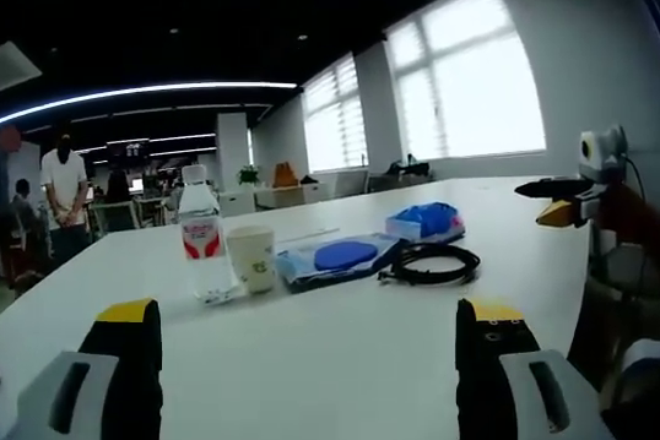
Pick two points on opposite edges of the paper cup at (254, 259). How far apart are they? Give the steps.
Real size ≈ 5.4 cm
Edges: (231, 260), (272, 259)
Size in the image = √((272 - 231)² + (260 - 259)²) = 41 px
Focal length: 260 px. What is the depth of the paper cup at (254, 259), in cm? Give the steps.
Depth = focal length · real size / size in the image = 260 · 5.4 / 41 = 34.2 cm
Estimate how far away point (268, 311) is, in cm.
27.2
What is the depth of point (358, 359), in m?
0.174
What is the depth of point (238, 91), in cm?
515.7
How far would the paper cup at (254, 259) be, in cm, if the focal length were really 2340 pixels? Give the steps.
Depth = focal length · real size / size in the image = 2340 · 5.4 / 41 = 308.2 cm
